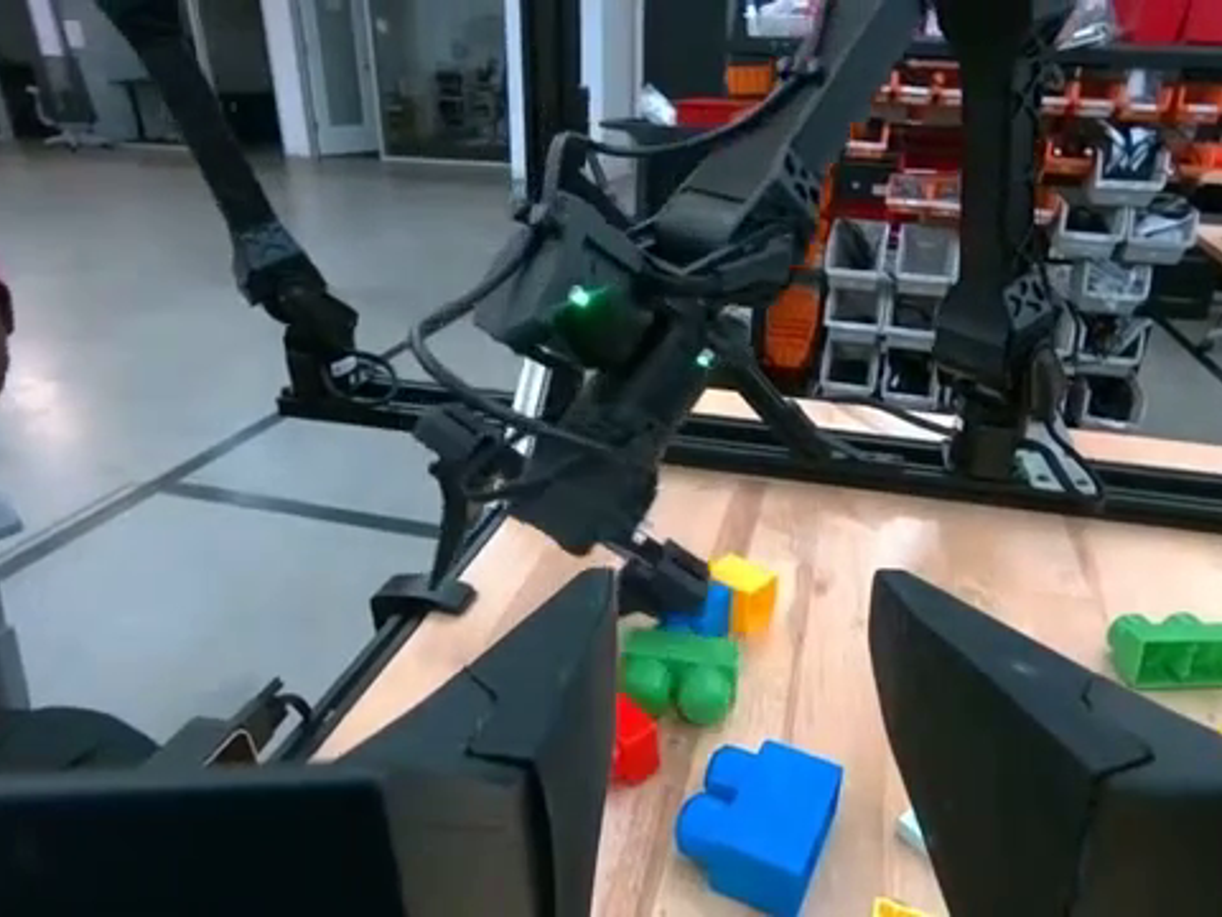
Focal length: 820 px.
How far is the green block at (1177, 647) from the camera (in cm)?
46.2
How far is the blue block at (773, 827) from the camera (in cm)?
34.6
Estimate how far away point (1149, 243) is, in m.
1.935
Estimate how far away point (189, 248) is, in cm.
452.5
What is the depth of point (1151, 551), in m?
0.603
